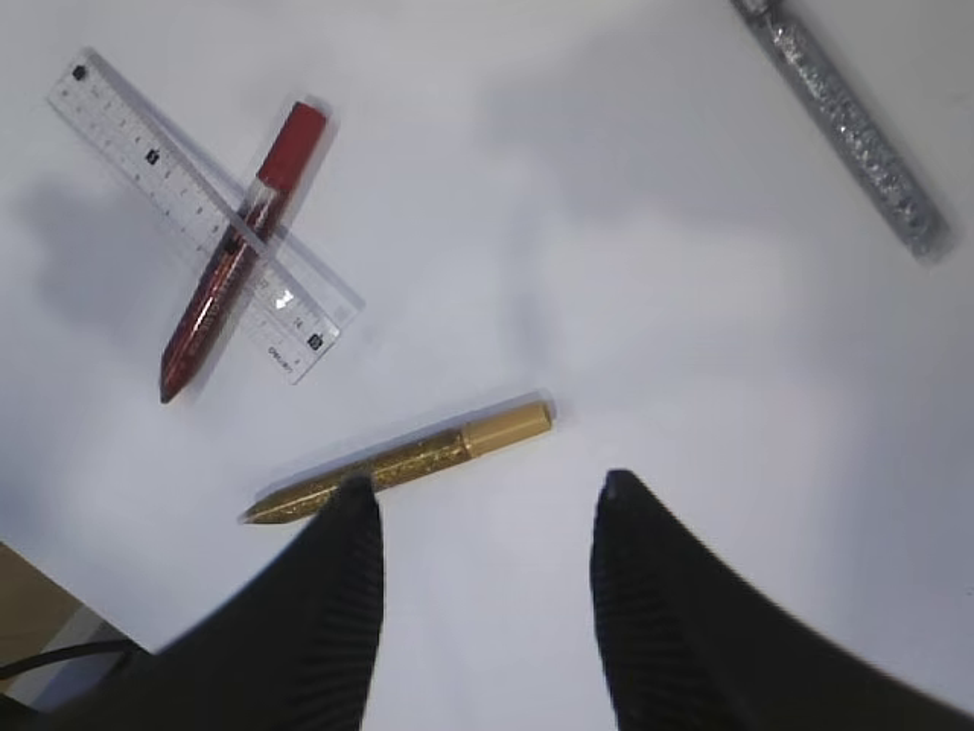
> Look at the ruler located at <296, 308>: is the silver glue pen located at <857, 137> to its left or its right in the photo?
Right.
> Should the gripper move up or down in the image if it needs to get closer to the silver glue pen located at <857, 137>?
Up.
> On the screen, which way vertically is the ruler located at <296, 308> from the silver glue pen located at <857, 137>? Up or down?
Down.
